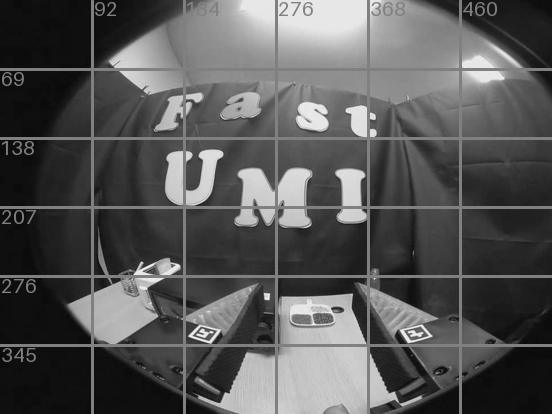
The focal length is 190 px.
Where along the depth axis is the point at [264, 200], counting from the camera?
87.2 cm
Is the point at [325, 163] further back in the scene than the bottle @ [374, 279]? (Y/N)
Y
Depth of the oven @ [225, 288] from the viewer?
44.7 cm
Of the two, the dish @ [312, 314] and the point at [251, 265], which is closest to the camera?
The dish @ [312, 314]
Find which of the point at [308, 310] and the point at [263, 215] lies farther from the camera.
The point at [263, 215]
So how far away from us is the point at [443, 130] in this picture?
55.5 cm
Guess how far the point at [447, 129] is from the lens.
53.1 cm
